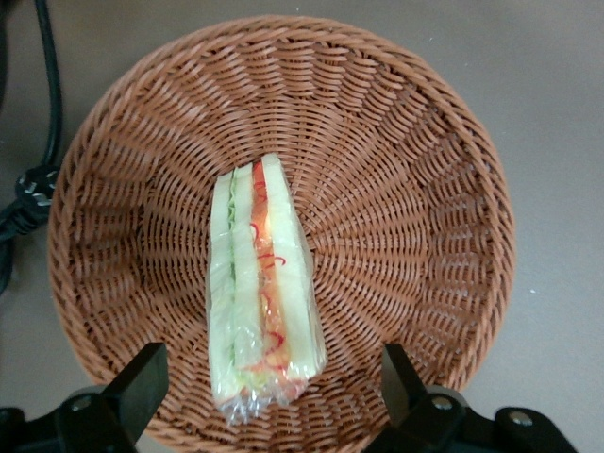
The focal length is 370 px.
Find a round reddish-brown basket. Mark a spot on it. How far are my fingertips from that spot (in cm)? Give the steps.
Where the fingertips would meet: pixel (277, 348), depth ≈ 16.3 cm
Round reddish-brown basket: pixel (393, 167), depth ≈ 26.6 cm
Forward = object depth - fingertip depth = 26.6 - 16.3 = 10.3 cm
Right of the fingertips ≈ 7.7 cm
Down from the fingertips ≈ -9.9 cm
Distance = √(forward² + right² + down²) = √(10.3² + 7.7² + (-9.9)²) = 16.2 cm
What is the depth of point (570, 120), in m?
0.284
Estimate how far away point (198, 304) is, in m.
0.272
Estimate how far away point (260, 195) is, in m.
0.221
